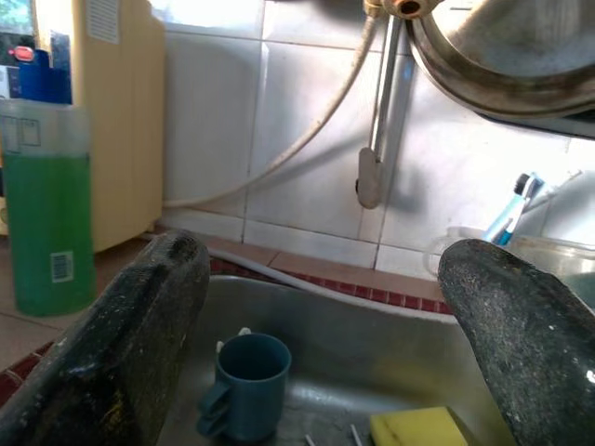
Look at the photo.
Operator: Looking at this photo, is pixel (288, 189) farther from the camera than the dark blue handled mug at (246, 385)? Reply YES or NO.
Robot: YES
Operator: Checking: how far is pixel (450, 272) from my camera right now?
Robot: 9.7 cm
Operator: In this picture, how far from the camera is pixel (483, 177)?
Robot: 46.5 cm
Operator: Pixel (580, 15) or pixel (426, 149), which one's closer?
Robot: pixel (580, 15)
